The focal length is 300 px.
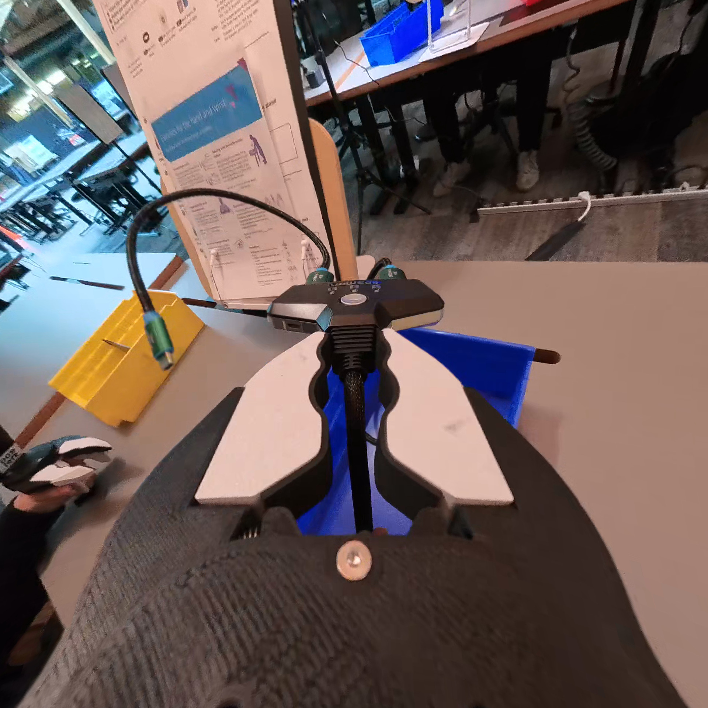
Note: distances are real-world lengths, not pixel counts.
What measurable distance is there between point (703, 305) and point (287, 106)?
0.525 metres

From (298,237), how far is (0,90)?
7.359 m

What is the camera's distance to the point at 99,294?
1.070m

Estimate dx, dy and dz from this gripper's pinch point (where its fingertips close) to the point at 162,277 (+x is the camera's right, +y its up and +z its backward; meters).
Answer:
(-0.613, 0.237, -0.807)

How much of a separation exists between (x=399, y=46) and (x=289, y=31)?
133.8 cm

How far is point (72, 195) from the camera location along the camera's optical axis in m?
4.496

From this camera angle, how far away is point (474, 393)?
0.092 metres

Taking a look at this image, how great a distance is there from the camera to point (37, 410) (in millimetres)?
779

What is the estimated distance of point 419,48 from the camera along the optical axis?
1236 mm

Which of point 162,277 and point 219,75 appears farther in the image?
point 162,277

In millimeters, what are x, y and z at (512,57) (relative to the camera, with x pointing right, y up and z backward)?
(585, 1093, -1095)

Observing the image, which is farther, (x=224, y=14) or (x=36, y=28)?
(x=36, y=28)

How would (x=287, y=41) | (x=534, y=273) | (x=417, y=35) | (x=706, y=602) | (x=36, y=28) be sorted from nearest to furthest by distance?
(x=706, y=602), (x=287, y=41), (x=534, y=273), (x=417, y=35), (x=36, y=28)

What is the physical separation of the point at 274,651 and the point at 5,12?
7987mm

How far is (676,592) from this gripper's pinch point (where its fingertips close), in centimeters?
34.4

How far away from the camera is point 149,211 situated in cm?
22.1

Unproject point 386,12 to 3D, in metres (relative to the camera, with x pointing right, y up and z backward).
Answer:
(0.364, 3.813, -3.315)

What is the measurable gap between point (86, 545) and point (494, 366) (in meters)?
0.705

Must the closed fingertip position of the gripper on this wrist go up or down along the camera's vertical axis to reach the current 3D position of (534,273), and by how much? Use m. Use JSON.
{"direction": "up", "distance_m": 0.115}

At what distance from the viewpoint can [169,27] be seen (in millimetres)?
358

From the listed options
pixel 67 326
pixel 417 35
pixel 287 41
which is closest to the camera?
pixel 287 41

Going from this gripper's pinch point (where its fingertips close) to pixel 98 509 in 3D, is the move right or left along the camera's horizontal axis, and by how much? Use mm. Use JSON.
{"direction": "left", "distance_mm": 464}

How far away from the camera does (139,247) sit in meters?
3.519

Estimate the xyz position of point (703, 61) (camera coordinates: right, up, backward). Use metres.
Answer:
(1.303, 1.091, -1.106)

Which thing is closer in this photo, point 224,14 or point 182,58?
point 224,14

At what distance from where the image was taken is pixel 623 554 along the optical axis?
263 millimetres

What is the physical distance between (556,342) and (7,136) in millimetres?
7451
